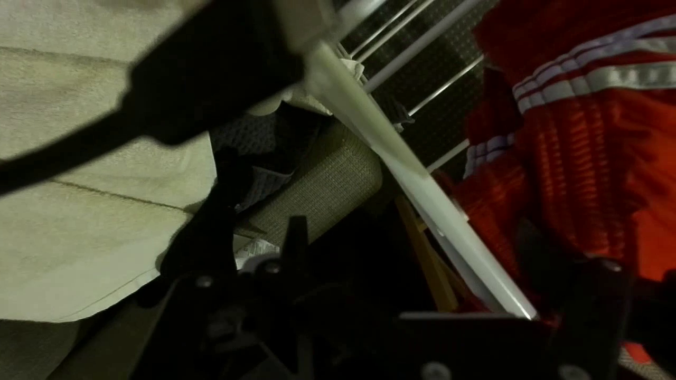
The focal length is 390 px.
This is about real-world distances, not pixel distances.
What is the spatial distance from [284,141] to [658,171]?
1.648 feet

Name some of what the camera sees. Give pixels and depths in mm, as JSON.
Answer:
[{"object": "end rail", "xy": [462, 231], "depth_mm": 200}]

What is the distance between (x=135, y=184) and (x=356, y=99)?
13.50 inches

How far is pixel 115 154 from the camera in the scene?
0.385 meters

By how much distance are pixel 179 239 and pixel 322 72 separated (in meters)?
0.391

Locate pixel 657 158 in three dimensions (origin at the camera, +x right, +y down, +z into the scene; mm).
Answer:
(138, -14, 168)

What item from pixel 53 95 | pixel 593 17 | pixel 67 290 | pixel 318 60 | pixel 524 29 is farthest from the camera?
pixel 67 290

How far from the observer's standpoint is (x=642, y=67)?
169 millimetres

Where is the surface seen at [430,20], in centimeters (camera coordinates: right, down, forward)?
(25.3, -47.3, 107.8)

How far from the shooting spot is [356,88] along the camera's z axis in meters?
0.174

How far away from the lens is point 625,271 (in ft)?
0.372

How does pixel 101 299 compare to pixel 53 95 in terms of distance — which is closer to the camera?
pixel 53 95

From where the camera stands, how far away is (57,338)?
0.625 metres

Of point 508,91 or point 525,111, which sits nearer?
point 525,111

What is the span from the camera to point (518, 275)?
0.213 metres

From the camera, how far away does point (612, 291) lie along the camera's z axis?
99 mm

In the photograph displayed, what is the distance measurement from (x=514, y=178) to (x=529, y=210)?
0.019m

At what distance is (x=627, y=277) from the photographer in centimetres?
11.1
